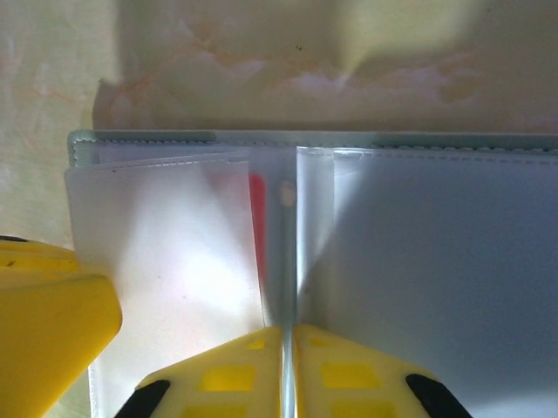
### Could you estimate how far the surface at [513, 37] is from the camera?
about 6.7 cm

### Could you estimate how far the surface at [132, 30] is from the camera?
about 10.3 cm

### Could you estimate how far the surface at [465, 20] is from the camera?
about 6.9 cm

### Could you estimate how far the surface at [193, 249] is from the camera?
about 9.6 cm

